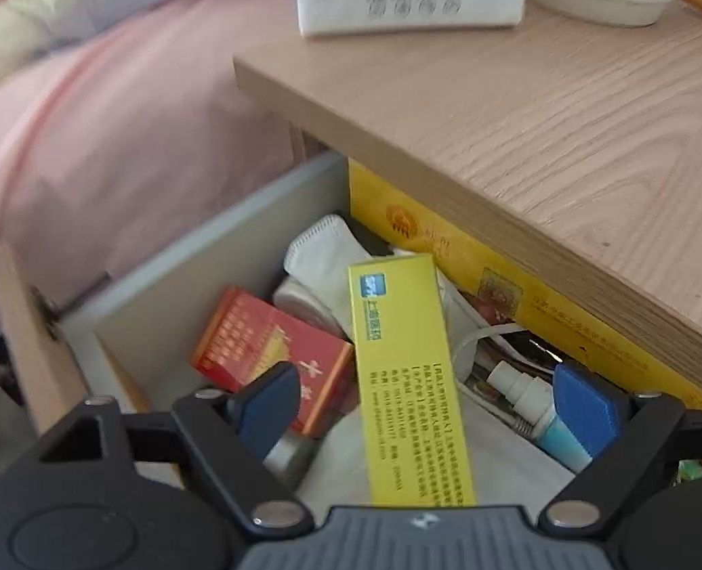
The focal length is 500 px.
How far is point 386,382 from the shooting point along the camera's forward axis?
20.6cm

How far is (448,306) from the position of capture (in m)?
0.27

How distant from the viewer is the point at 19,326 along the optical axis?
0.626 feet

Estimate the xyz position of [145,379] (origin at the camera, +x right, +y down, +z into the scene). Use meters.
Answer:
(-0.126, 0.058, 0.286)

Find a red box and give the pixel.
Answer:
(270,355)

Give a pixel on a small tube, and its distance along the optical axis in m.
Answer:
(526, 399), 0.243 m

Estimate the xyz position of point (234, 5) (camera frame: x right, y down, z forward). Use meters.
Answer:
(-0.108, -0.235, 0.377)

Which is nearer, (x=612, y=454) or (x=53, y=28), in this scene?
(x=612, y=454)

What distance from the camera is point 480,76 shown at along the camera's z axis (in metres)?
0.23

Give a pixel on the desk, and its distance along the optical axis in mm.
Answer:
(621, 156), 185 mm

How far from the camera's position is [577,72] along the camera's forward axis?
0.762ft

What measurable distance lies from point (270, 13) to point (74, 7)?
182 mm

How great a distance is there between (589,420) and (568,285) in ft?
0.24

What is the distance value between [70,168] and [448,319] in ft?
0.91

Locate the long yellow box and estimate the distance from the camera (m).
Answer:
(406, 372), 0.207 m

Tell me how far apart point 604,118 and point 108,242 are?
338 mm

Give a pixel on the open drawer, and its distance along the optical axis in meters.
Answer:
(175, 298), 0.277 meters

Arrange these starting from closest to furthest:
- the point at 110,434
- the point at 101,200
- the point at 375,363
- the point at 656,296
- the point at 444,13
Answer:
the point at 110,434 → the point at 656,296 → the point at 375,363 → the point at 444,13 → the point at 101,200

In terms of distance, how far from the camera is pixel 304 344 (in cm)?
27.1

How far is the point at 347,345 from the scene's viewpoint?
0.876 ft

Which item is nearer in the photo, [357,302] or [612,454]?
[612,454]

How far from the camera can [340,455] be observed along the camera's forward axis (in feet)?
0.79
